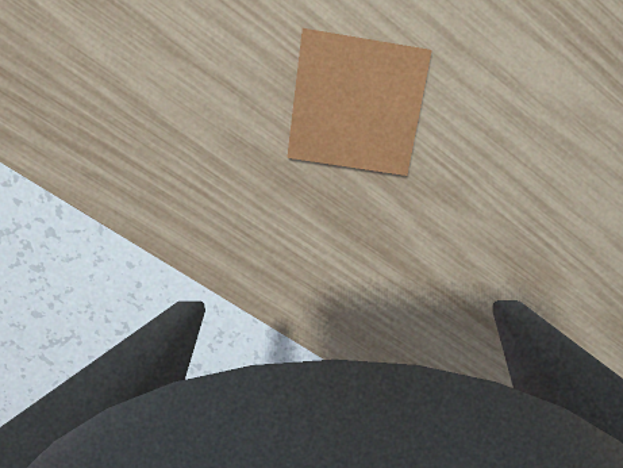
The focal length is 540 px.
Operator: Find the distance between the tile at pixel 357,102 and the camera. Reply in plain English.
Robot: The camera sees the tile at pixel 357,102 at a depth of 198 millimetres.
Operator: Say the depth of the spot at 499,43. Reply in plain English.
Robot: The scene depth at the spot at 499,43 is 193 millimetres.
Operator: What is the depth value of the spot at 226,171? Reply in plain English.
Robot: The spot at 226,171 is at a depth of 214 millimetres.
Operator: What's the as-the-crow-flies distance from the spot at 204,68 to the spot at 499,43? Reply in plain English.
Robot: Taking depth into account, the spot at 204,68 and the spot at 499,43 are 107 millimetres apart.
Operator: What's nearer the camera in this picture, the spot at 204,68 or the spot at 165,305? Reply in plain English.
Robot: Looking at the spot at 204,68 and the spot at 165,305, what sits nearer the lens is the spot at 204,68.
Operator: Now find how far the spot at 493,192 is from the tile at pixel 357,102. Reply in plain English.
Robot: Going straight from the tile at pixel 357,102 to the spot at 493,192 covers 65 millimetres.
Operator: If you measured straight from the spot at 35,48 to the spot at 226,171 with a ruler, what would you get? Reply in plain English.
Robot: The segment joining the spot at 35,48 and the spot at 226,171 has a length of 78 millimetres.
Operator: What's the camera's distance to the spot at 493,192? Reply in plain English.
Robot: The estimated depth of the spot at 493,192 from the camera is 212 millimetres.
